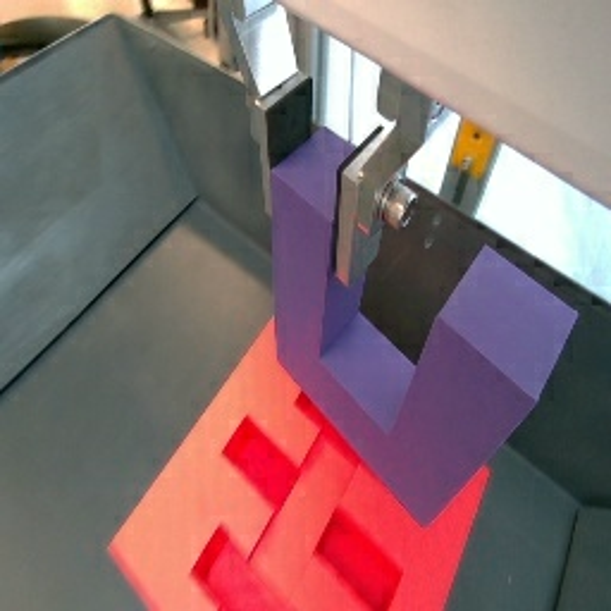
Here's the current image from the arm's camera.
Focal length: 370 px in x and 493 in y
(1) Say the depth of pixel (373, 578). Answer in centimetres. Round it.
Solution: 32 cm
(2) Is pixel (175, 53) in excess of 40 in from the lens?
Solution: nope
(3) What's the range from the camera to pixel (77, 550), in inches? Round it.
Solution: 14 in
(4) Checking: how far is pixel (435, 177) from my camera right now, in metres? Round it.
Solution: 0.36 m
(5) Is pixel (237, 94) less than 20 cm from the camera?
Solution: nope
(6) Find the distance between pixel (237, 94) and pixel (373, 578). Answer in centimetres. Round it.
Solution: 40 cm
